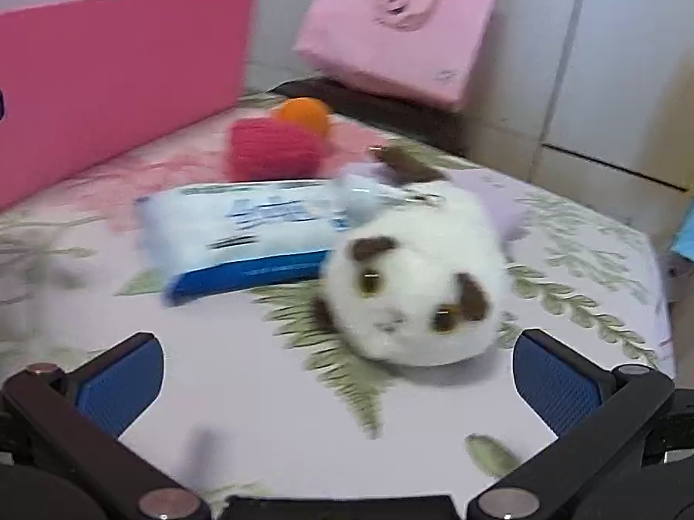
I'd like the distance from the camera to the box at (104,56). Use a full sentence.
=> The distance between the camera and the box at (104,56) comes out to 31.5 centimeters.
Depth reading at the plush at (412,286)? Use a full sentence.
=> The depth of the plush at (412,286) is 20.8 centimeters.
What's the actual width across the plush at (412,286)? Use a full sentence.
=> The width across the plush at (412,286) works out to 6.7 centimeters.
